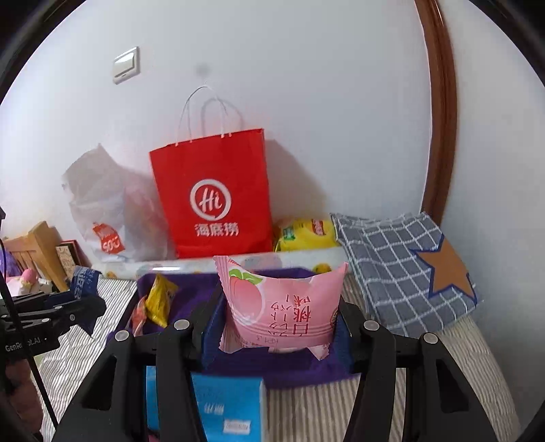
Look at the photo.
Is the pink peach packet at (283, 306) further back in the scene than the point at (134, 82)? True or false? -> False
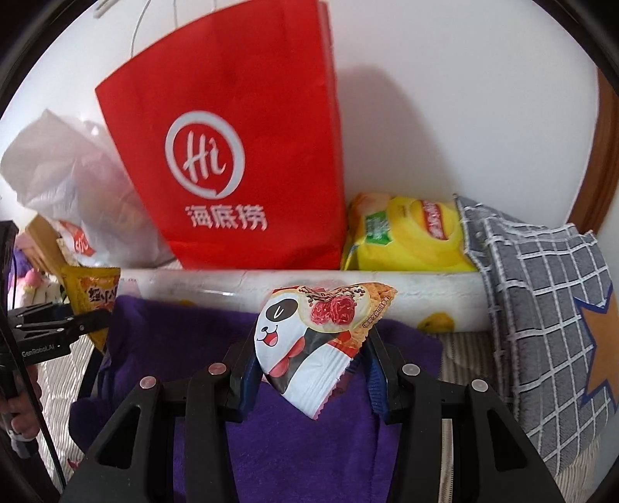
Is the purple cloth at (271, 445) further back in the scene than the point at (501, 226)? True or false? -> False
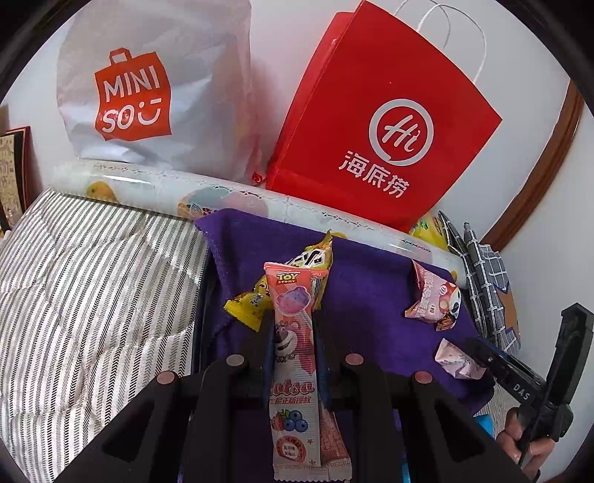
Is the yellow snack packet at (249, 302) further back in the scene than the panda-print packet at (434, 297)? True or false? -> False
